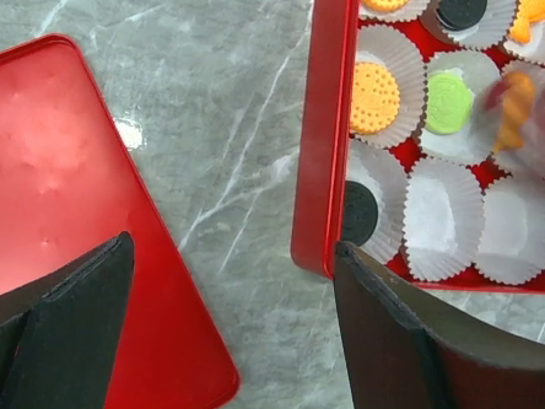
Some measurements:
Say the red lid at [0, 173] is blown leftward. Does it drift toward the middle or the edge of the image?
the edge
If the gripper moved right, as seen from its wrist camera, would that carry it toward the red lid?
no
